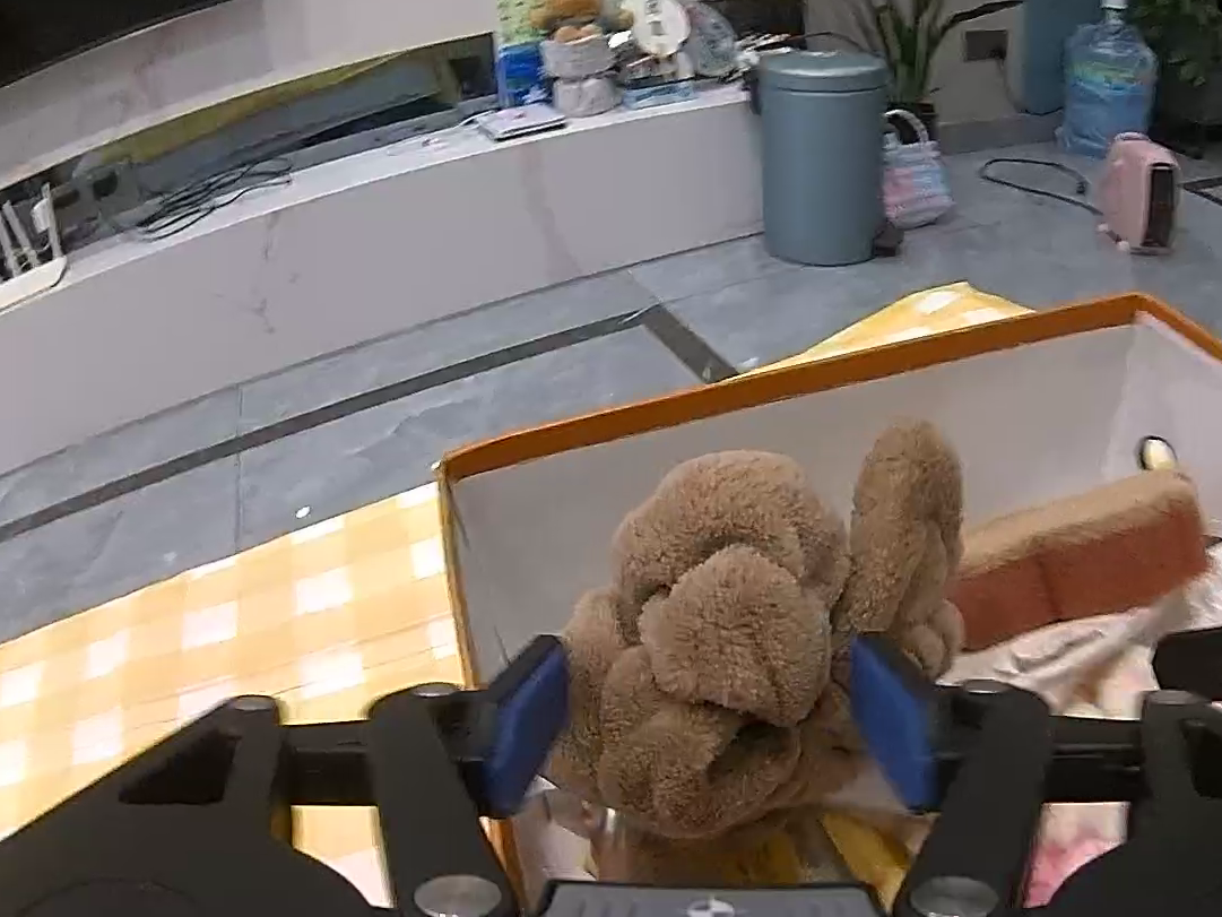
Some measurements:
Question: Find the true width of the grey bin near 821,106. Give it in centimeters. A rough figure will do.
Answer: 23 cm

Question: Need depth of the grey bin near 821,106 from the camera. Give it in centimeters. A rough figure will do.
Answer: 146 cm

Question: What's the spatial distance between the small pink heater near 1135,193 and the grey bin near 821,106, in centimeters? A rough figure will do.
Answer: 70 cm

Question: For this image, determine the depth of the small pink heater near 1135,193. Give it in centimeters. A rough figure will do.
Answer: 155 cm

